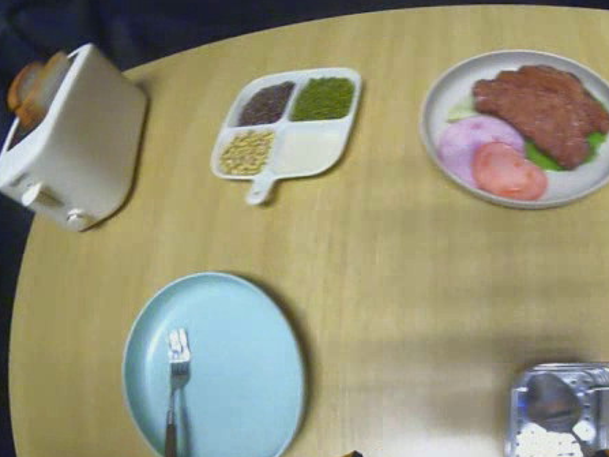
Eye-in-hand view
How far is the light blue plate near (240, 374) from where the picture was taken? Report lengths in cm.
Looks like 38.8cm.
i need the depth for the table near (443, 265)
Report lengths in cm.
It's 36.7cm away.
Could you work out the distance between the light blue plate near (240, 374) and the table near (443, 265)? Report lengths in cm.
The distance is about 21.5cm.
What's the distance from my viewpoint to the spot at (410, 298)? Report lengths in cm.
Its depth is about 36.4cm.
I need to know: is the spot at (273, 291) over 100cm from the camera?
nope
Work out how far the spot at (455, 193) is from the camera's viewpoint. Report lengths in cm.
That's 39.6cm.
